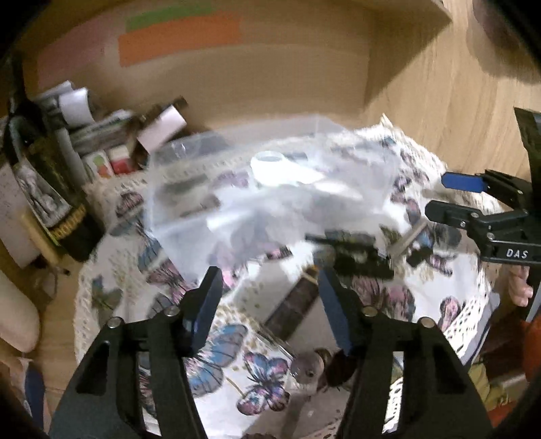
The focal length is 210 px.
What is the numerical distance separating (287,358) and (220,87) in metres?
0.394

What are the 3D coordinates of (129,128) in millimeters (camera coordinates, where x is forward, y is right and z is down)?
(212, -189, -120)

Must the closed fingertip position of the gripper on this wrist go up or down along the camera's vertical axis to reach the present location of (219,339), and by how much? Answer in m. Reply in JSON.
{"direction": "down", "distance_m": 0.060}

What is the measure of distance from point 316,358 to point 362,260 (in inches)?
4.14

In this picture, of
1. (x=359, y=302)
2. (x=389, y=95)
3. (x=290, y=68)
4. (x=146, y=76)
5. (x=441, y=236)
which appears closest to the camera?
(x=359, y=302)

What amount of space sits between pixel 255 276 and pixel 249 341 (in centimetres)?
6.0

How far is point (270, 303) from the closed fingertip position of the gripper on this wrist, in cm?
4.8

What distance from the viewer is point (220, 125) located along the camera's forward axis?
357 mm

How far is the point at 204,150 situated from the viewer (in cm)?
26.8

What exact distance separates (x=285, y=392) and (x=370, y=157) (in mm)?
266

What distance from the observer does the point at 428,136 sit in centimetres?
30.8

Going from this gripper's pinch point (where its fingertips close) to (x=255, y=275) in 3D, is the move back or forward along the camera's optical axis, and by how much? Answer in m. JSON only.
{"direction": "forward", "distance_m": 0.051}

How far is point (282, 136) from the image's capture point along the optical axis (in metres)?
0.324

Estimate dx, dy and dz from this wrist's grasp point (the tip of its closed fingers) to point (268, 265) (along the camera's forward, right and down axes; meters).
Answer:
(0.059, -0.002, 0.010)

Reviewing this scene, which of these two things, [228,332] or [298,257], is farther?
[298,257]

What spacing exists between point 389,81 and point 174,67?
0.440m

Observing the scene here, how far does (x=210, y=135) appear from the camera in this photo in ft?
0.805

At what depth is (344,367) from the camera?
120 millimetres

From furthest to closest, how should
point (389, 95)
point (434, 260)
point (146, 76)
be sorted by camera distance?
point (389, 95) → point (146, 76) → point (434, 260)

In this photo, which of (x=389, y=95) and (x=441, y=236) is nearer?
(x=441, y=236)

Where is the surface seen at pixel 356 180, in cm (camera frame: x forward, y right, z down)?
(18.4, 8.2, -3.6)

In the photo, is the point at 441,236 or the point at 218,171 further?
the point at 218,171

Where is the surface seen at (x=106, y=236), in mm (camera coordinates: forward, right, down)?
(199, -205, 23)

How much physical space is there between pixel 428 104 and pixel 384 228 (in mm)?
301

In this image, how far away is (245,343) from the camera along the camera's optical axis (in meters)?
0.138

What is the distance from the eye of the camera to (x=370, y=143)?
0.226 meters

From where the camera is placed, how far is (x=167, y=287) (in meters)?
0.167
